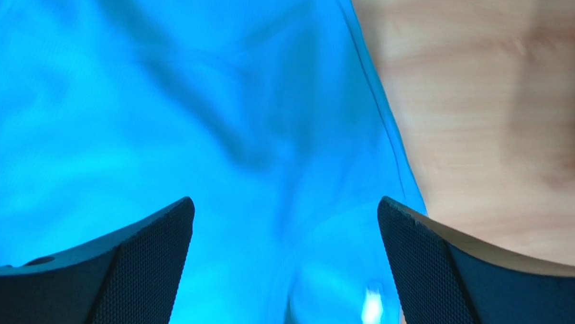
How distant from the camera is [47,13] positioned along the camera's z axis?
171 mm

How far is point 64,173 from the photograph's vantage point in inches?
8.11

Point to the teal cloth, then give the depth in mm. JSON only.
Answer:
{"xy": [285, 271], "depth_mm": 232}

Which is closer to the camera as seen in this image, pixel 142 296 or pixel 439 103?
pixel 142 296

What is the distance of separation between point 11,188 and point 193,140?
135mm

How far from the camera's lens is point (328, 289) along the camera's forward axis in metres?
0.237

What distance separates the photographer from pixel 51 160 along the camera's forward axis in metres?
0.203

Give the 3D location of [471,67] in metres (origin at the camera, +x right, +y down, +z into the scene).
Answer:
(0.105, -0.054, 0.175)

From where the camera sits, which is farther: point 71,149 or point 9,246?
point 9,246

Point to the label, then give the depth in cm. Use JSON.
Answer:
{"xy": [372, 310], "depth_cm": 24.5}

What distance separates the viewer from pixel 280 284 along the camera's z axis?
0.776 ft

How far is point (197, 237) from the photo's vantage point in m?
0.222

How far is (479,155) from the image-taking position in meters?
0.195

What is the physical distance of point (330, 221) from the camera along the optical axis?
215mm

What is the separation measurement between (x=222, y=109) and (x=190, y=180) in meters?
0.054

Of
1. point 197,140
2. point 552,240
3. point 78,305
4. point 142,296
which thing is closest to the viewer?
point 78,305

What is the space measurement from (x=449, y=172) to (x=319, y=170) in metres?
0.085

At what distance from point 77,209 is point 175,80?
0.395ft

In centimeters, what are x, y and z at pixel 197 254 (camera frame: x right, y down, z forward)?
(-6.7, 6.9, 22.8)
